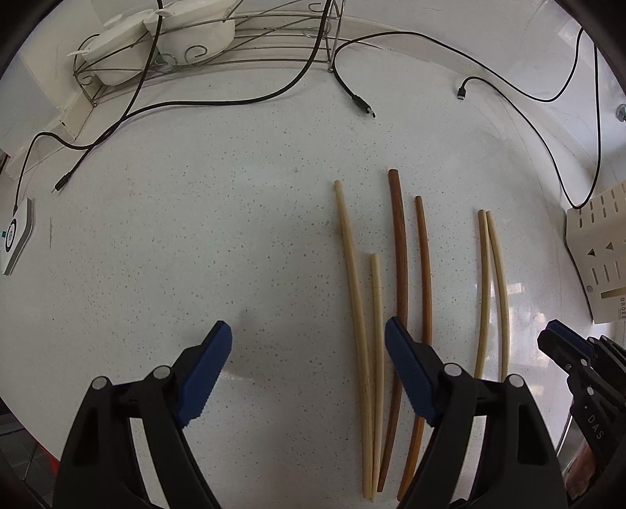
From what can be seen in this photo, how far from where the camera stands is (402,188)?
0.549 ft

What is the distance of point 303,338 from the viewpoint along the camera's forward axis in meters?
0.140

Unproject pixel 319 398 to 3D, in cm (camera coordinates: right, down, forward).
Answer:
(0.6, 8.5, 13.3)

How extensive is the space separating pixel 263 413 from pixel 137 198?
0.180m

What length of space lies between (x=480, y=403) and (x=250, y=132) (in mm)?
214

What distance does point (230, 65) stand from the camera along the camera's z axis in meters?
0.184

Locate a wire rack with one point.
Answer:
(250, 42)

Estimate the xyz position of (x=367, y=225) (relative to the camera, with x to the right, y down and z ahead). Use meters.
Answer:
(0.039, -0.025, 0.158)

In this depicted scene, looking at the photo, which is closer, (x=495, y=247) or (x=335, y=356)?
(x=335, y=356)

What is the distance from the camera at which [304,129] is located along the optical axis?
0.560 feet

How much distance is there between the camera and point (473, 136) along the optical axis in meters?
0.194

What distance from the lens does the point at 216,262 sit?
0.474 ft

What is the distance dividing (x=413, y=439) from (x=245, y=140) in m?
0.259

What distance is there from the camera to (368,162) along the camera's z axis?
0.169 metres

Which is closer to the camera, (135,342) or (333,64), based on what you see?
(135,342)

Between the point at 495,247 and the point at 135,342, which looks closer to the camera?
the point at 135,342

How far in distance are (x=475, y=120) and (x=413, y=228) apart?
201mm

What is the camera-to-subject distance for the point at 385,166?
170 mm
